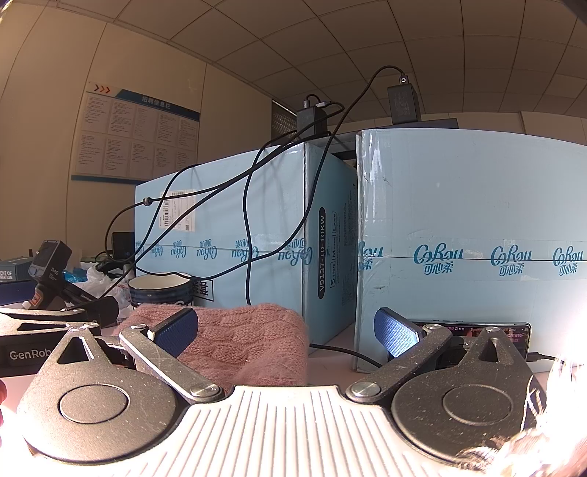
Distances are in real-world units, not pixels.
Measured point to point, pixel x=404, y=225 and pixel x=135, y=113 are 222 cm apart.
Looking through the camera, pixel x=343, y=88 is about 285 cm away.
From the viewpoint of this photo, pixel x=201, y=317 is 25 cm away.
Between pixel x=270, y=323 and pixel x=56, y=268, the object deeper in the scene is pixel x=56, y=268.
